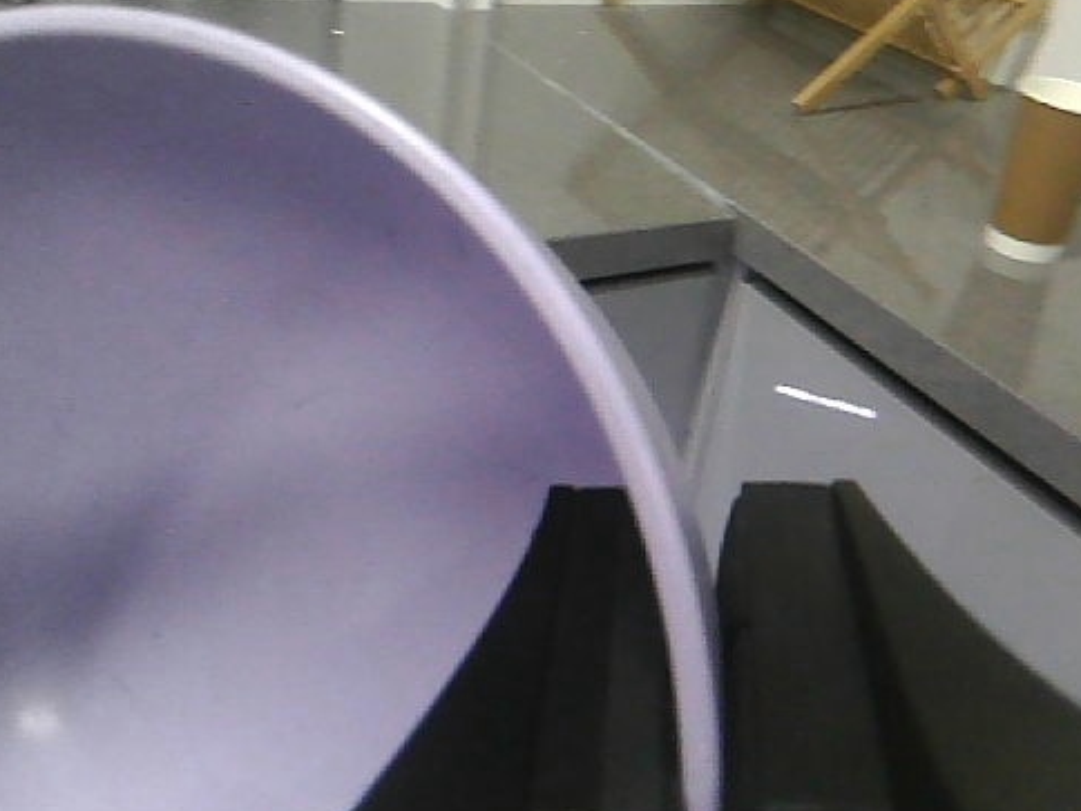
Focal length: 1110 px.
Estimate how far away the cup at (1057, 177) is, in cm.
89.2
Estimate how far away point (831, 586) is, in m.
0.097
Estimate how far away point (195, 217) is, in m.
0.137
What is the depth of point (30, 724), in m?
0.150
